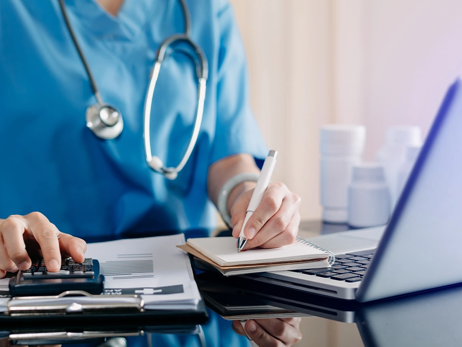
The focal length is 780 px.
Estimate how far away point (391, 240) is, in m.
0.631
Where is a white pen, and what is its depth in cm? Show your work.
Position in the image: (258, 193)
Opposite edges: (239, 251), (274, 150)
Apparent size = sqrt((274 - 239)^2 + (251 - 150)^2) = 107 px
Physical size ≈ 10.8 cm
Distance from the camera = focal length * physical size / apparent size = 780 * 10.8 / 107 = 78.7 cm
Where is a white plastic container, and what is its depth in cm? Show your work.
Position in the image: (338, 167)
Opposite edges: (330, 221), (344, 125)
Apparent size = sqrt((344 - 330)^2 + (221 - 125)^2) = 97 px
Physical size ≈ 14.4 cm
Distance from the camera = focal length * physical size / apparent size = 780 * 14.4 / 97 = 115.8 cm
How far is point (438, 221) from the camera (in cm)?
64.8
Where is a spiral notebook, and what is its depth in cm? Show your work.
Position in the image: (257, 257)
Opposite edges: (178, 247), (333, 259)
Apparent size = sqrt((333 - 178)^2 + (259 - 247)^2) = 155 px
Physical size ≈ 14.3 cm
Distance from the camera = focal length * physical size / apparent size = 780 * 14.3 / 155 = 72.0 cm
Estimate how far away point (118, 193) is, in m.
1.068
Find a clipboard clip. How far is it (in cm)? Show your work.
Position in the image: (73, 304)
Opposite edges: (8, 305), (143, 303)
Apparent size = sqrt((143 - 8)^2 + (305 - 303)^2) = 135 px
Physical size ≈ 10.9 cm
Distance from the camera = focal length * physical size / apparent size = 780 * 10.9 / 135 = 63.0 cm
